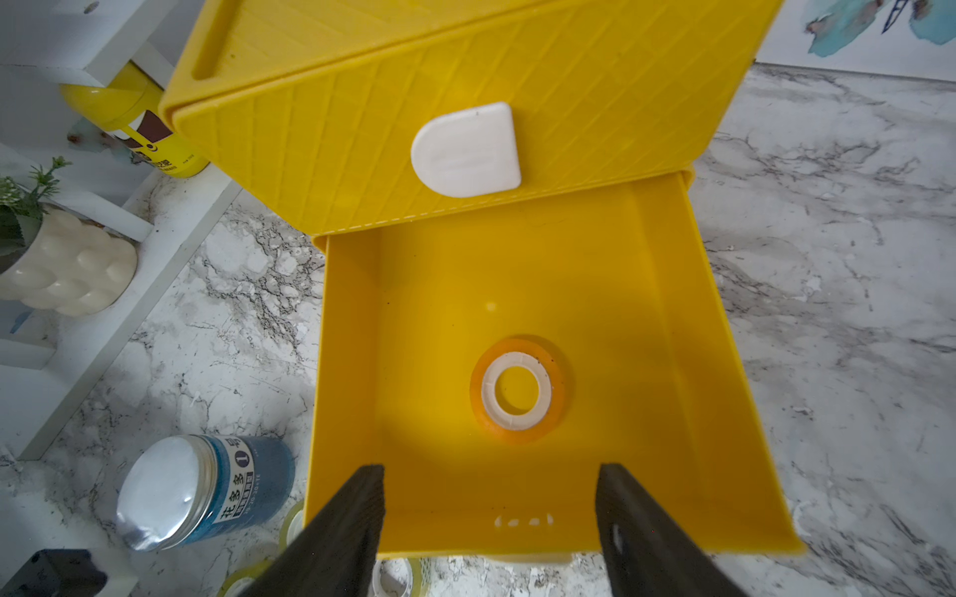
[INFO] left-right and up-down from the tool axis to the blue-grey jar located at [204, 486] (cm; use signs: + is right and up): (-18, -11)
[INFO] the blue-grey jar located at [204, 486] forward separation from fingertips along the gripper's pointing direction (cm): 8
